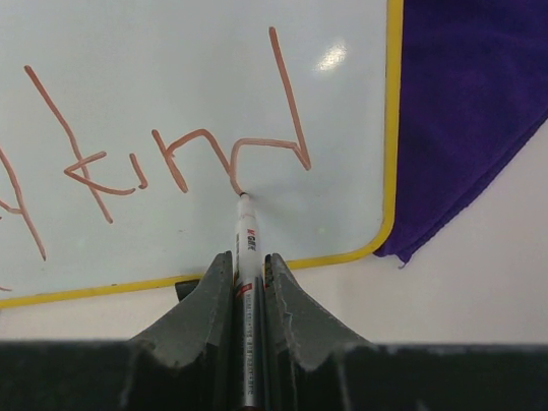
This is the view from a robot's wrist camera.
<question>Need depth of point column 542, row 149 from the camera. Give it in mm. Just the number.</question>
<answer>269</answer>
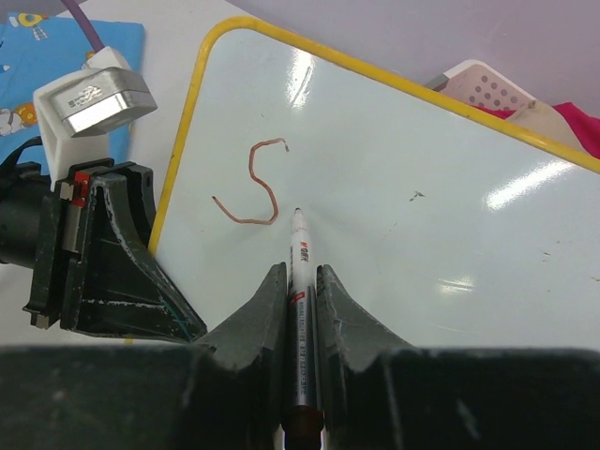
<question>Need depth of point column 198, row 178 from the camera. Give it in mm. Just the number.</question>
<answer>250</answer>
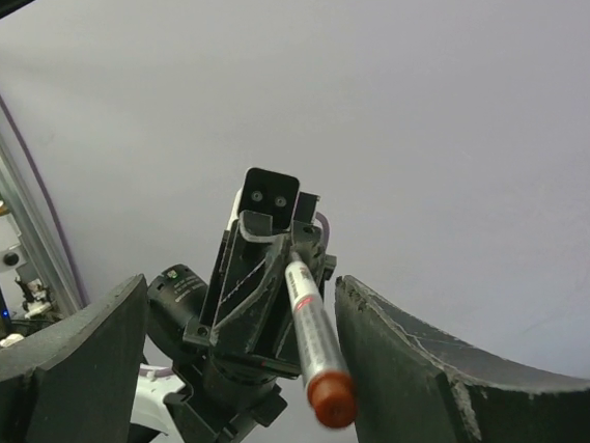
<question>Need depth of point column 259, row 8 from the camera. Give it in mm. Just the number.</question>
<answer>662</answer>
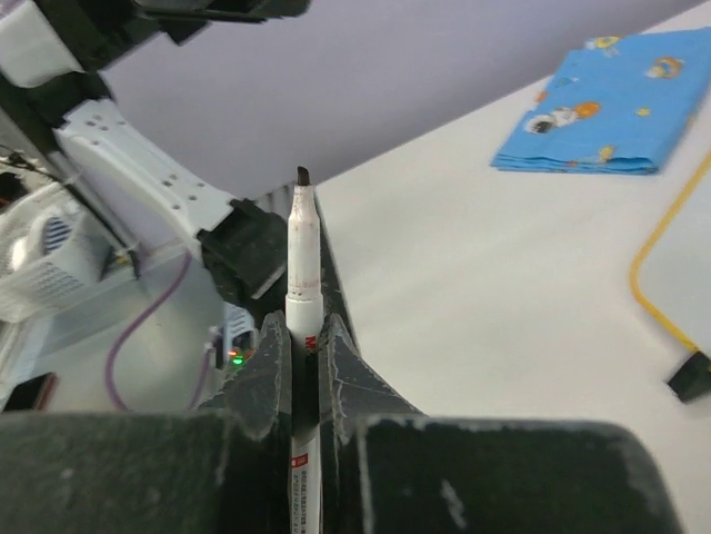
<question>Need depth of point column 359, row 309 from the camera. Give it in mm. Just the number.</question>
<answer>527</answer>
